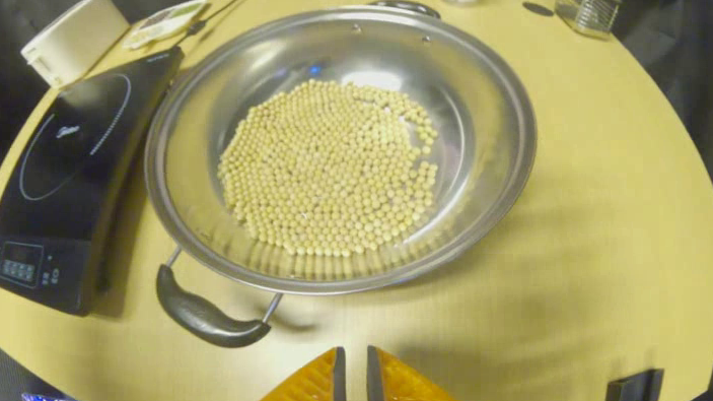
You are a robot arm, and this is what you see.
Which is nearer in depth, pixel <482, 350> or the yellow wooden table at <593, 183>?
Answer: pixel <482, 350>
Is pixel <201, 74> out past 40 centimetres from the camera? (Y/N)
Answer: N
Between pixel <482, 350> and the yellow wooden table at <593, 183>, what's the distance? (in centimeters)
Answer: 19.0
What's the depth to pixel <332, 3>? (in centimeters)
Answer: 41.9
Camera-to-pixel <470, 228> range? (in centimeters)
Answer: 16.0
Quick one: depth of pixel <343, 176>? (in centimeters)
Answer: 25.0
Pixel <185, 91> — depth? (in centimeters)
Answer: 23.7
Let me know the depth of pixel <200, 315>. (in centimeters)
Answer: 13.8
